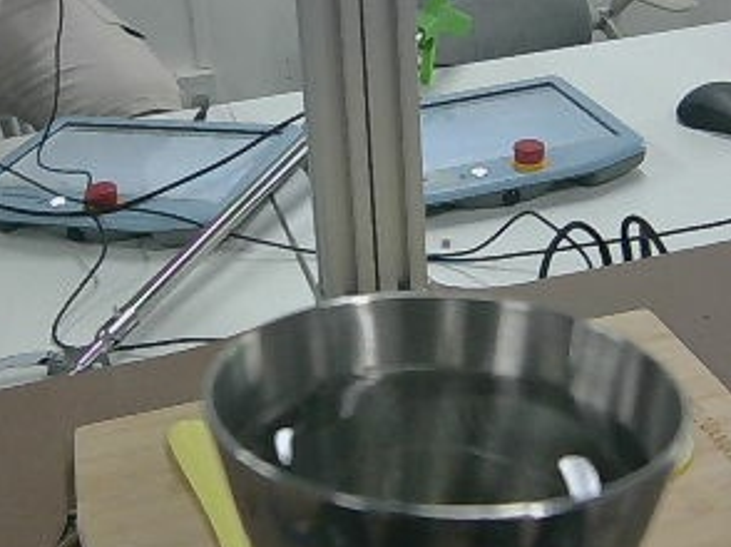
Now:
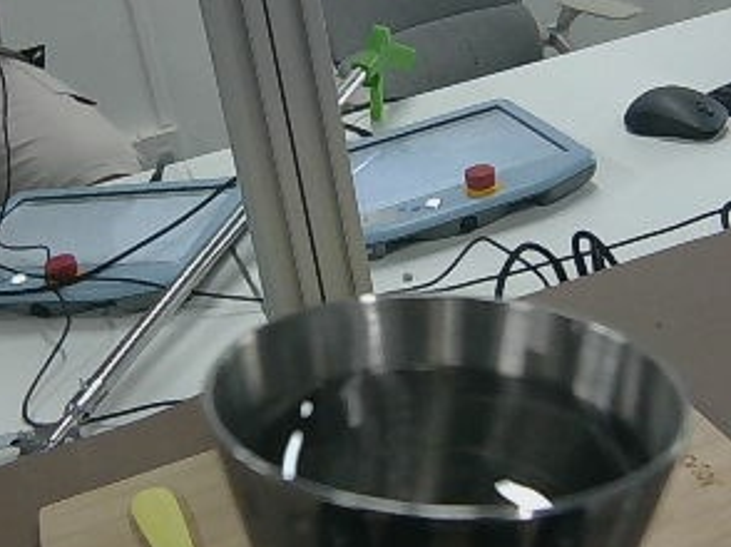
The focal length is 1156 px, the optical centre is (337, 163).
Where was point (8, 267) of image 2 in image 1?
[48, 188]
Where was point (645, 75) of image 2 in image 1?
[701, 69]
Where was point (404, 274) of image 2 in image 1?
[442, 240]
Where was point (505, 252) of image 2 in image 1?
[552, 228]
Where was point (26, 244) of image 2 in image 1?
[67, 168]
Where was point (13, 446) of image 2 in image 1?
[41, 365]
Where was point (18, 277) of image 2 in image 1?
[57, 199]
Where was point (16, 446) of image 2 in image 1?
[44, 365]
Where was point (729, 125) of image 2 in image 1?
out of view
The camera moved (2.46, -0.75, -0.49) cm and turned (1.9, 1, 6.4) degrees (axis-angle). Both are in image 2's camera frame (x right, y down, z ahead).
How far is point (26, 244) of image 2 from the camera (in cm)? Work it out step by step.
Match in image 1: (67, 168)
Lens distortion: small
With the camera's turn undone = (67, 168) rotated by (-1.9, -1, -6.4) degrees = (50, 238)
Disparity in x = 50 − 26 = 24 px
Pixels from centre = 50 − 337 = -287 px
Depth = (focal length × move right − pixels from centre × move ahead) / disparity = (1156 × 2.46 − (-287) × (-0.49)) / 24 = (2843.76 − 140.63) / 24 = 2703.13 / 24 = 112.6 cm
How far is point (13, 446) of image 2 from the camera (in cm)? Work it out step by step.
Match in image 1: (41, 365)
Lens distortion: small
With the camera's turn undone = (41, 365) rotated by (-1.9, -1, -6.4) degrees = (44, 439)
Disparity in x = 44 − 13 = 31 px
Pixels from centre = 44 − 337 = -293 px
Depth = (focal length × move right − pixels from centre × move ahead) / disparity = (1156 × 2.46 − (-293) × (-0.49)) / 31 = (2843.76 − 143.57) / 31 = 2700.19 / 31 = 87.1 cm
